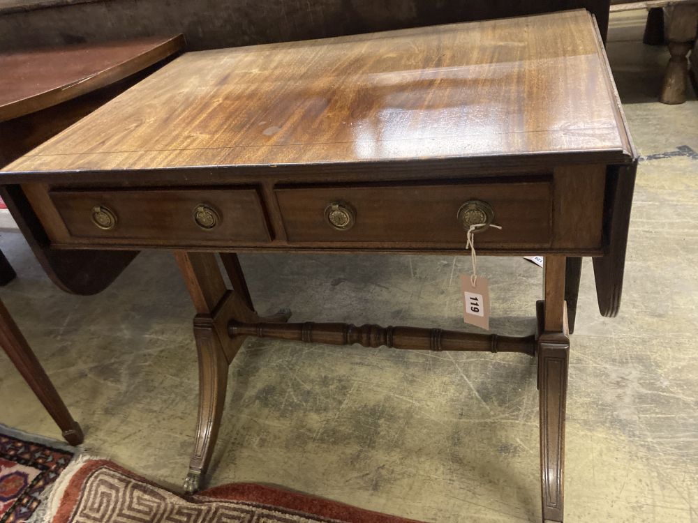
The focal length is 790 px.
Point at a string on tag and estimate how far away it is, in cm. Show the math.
Location: (472, 248)
Edge pixels: (473, 287), (479, 223)
Span in pixels = sqrt((479 - 473)**2 + (287 - 223)**2) = 64 px
Physical span ~ 8.5 cm
Distance from the camera = focal length * physical span / span in pixels = 790 * 8.5 / 64 = 104.9 cm
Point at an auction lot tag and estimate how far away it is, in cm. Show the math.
Location: (475, 301)
Edge pixels: (470, 275), (481, 328)
Span in pixels = sqrt((481 - 470)**2 + (328 - 275)**2) = 54 px
Physical span ~ 8.1 cm
Distance from the camera = focal length * physical span / span in pixels = 790 * 8.1 / 54 = 118.5 cm
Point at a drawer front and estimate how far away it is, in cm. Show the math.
Location: (418, 213)
Edge pixels: (282, 213), (550, 213)
Span in pixels = 550 - 282 = 268 px
Physical span ~ 35.2 cm
Distance from the camera = focal length * physical span / span in pixels = 790 * 35.2 / 268 = 103.8 cm
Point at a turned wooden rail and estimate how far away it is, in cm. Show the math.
Location: (384, 337)
Edge pixels: (227, 328), (533, 345)
Span in pixels = sqrt((533 - 227)**2 + (345 - 328)**2) = 306 px
Physical span ~ 57.7 cm
Distance from the camera = focal length * physical span / span in pixels = 790 * 57.7 / 306 = 149.0 cm
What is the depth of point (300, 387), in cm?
166.0
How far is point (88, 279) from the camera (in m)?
1.350
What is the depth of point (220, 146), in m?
1.085
